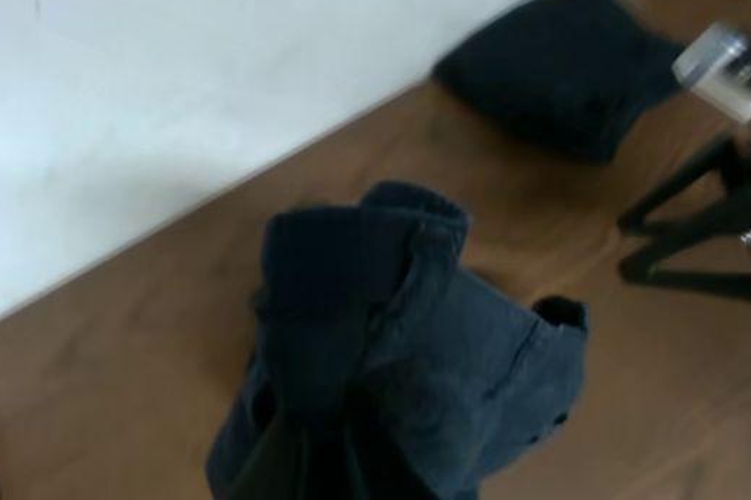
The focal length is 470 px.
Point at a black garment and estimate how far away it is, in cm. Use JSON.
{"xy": [561, 69], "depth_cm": 58.7}
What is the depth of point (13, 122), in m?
0.413
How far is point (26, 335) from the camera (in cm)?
54.4
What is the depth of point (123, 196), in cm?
53.7
